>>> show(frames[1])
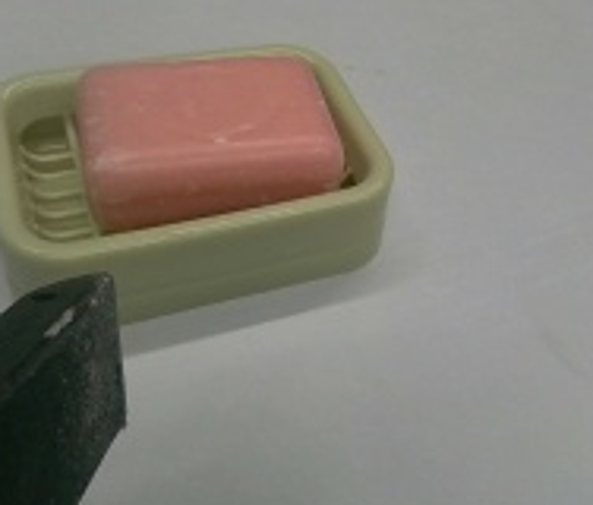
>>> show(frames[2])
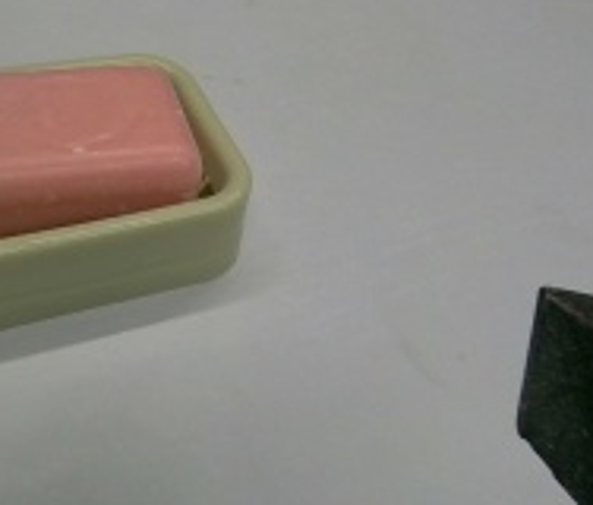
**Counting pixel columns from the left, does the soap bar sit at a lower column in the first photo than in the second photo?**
No

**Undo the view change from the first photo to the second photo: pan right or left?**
Left

